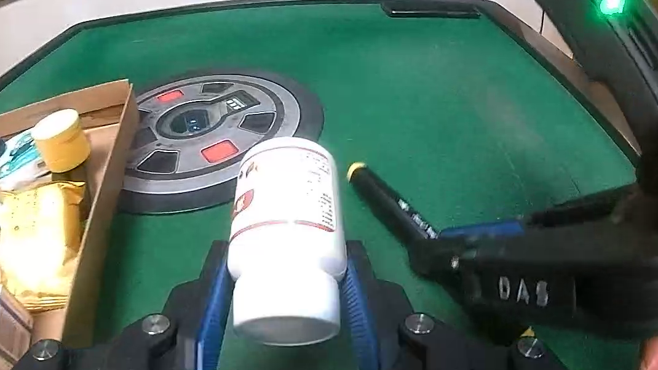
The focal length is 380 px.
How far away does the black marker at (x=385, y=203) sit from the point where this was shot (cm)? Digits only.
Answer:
20.4
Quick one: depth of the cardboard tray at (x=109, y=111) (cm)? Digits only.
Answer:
32.5
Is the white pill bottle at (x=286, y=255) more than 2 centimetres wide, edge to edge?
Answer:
yes
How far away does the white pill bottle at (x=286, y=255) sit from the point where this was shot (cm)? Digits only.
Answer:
9.6
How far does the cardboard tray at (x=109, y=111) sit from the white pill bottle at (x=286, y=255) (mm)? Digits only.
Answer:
290
